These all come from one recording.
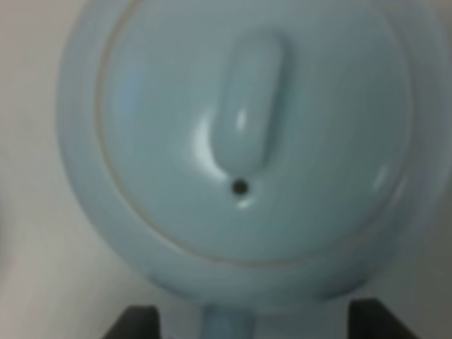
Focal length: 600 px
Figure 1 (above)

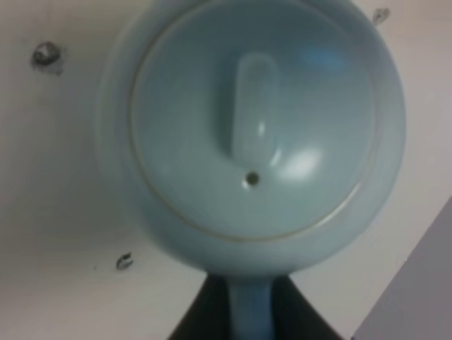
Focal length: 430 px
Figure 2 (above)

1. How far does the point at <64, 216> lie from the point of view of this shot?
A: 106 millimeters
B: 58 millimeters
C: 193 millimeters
C
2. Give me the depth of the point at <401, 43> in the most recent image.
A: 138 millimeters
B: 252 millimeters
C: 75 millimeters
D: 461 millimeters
B
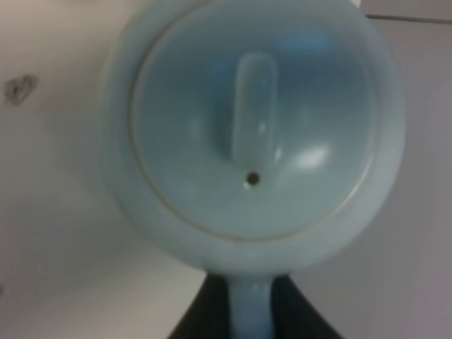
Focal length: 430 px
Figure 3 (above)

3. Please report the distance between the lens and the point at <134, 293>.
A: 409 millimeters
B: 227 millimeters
B
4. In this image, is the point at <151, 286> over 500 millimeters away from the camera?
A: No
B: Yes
A
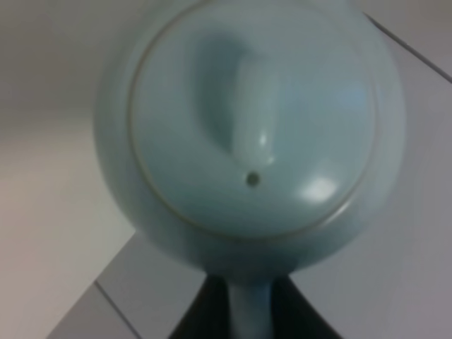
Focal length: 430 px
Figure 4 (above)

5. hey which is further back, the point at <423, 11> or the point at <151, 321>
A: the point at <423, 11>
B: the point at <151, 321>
B
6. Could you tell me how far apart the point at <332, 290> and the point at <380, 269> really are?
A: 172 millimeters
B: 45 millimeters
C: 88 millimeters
B
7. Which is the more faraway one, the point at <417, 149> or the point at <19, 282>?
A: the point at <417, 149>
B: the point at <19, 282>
A
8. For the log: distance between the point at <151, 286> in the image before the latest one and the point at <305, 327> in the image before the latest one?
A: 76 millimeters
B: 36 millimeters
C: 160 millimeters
C
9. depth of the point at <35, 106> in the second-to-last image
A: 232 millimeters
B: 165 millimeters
B
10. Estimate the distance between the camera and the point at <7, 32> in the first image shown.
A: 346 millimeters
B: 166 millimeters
B
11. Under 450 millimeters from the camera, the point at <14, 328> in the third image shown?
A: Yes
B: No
A
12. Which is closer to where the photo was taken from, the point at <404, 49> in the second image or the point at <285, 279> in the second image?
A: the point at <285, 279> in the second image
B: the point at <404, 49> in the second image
A
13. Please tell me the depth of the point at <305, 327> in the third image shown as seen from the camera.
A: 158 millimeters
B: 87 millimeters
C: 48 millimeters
B
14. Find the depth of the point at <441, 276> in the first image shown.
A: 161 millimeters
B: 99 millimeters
A
